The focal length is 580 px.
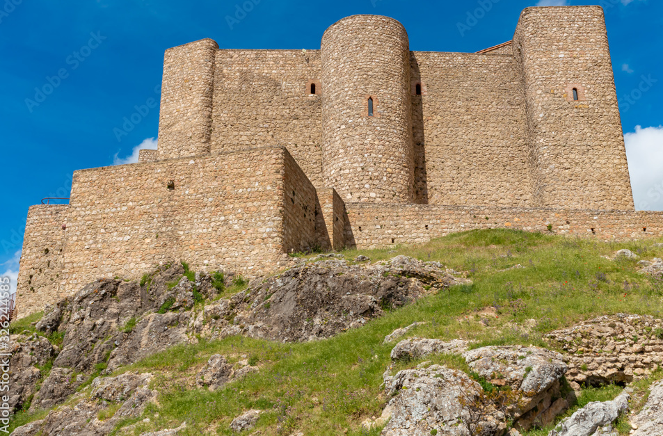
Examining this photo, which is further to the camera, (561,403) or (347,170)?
(347,170)

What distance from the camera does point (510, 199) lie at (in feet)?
89.6

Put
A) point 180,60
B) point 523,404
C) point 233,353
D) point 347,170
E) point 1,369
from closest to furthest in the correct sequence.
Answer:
point 523,404 → point 233,353 → point 1,369 → point 347,170 → point 180,60

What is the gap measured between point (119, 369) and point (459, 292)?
910cm

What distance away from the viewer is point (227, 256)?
18.2 metres

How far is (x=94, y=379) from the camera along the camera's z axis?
16027mm

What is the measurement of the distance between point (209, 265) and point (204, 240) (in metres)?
0.89

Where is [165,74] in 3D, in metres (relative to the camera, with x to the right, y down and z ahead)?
(-8.43, -7.30, 29.82)

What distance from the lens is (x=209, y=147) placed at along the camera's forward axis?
1106 inches

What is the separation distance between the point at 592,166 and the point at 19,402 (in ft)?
77.7

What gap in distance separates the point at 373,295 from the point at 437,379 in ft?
18.0

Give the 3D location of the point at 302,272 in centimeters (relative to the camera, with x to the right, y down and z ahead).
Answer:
(-80, 153, 1652)

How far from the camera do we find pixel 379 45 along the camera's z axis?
1061 inches

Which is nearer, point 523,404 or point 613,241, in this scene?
point 523,404

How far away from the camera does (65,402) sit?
48.9 ft

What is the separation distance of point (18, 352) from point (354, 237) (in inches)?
454

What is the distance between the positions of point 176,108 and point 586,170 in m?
19.5

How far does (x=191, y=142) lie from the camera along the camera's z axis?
28057mm

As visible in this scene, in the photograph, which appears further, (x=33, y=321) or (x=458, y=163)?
(x=458, y=163)

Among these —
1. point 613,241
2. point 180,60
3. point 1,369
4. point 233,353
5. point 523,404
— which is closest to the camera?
point 523,404

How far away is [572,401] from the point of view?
10.1 meters

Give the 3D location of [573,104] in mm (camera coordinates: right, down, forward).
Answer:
(11187, -5241, 26905)

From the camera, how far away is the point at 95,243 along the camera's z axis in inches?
773
